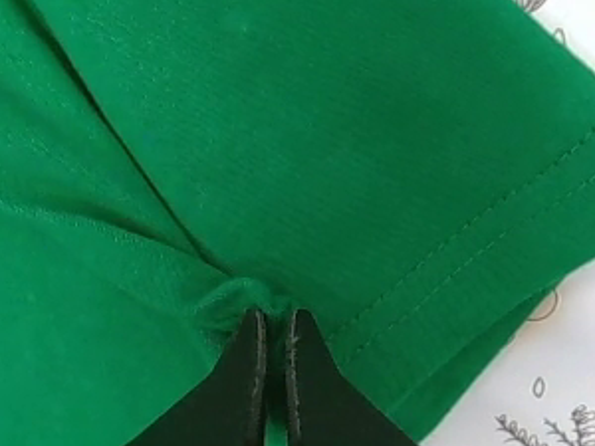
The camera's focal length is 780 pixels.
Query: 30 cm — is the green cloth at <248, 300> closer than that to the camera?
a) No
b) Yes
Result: b
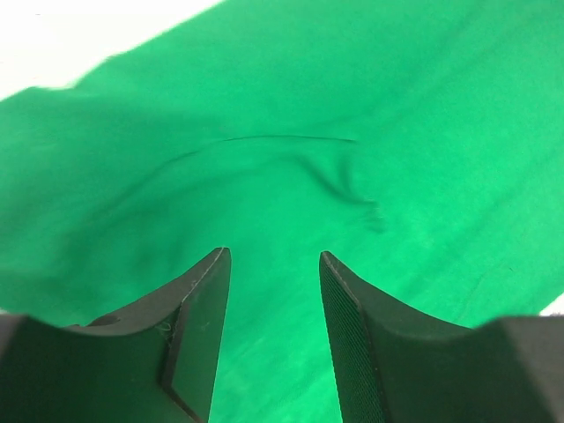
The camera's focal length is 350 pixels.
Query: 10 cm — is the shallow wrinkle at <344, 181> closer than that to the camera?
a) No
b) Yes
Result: a
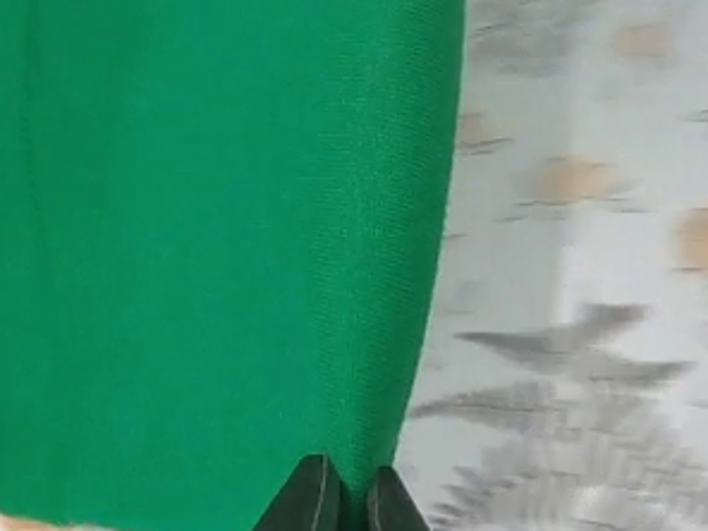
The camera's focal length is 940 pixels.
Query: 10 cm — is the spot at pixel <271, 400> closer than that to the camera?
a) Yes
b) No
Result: b
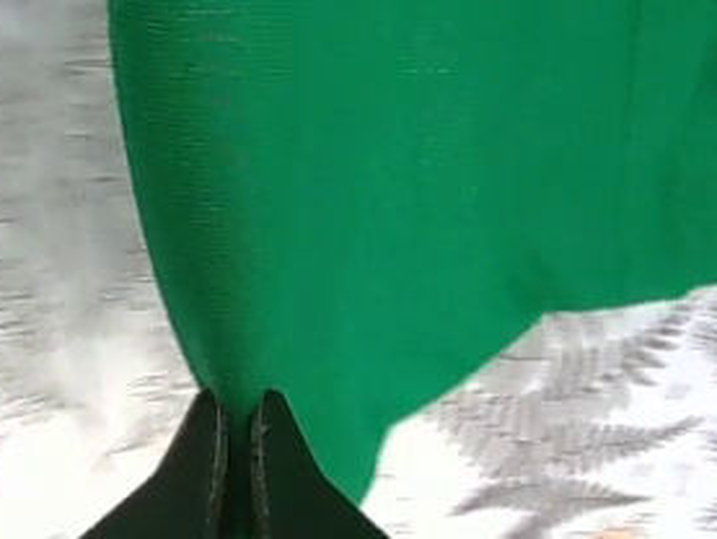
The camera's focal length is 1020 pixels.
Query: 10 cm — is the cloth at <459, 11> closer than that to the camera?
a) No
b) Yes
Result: a
